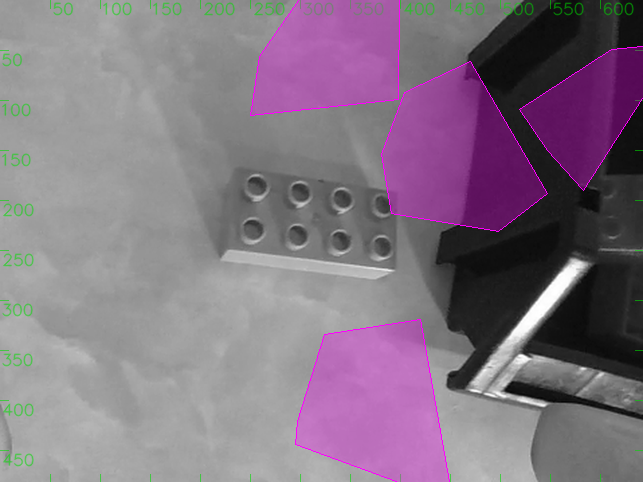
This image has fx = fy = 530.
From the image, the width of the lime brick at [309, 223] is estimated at 3 centimeters.
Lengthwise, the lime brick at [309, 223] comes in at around 6 centimeters.
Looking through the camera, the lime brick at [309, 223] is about 19 centimeters away.
